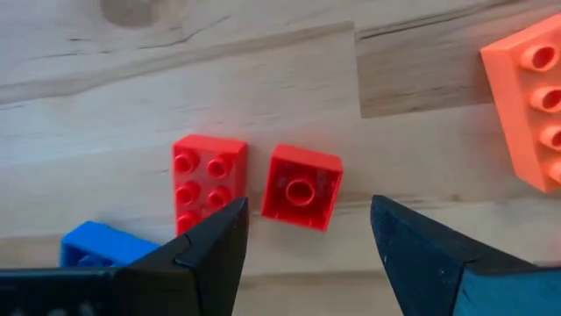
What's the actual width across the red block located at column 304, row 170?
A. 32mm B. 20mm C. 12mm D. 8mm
A
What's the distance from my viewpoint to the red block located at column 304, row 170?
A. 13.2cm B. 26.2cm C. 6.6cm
A
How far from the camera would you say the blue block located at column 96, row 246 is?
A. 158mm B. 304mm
A
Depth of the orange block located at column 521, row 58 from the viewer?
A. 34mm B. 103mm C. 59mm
B
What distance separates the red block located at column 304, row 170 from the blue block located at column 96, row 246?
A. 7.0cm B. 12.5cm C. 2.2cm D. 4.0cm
B
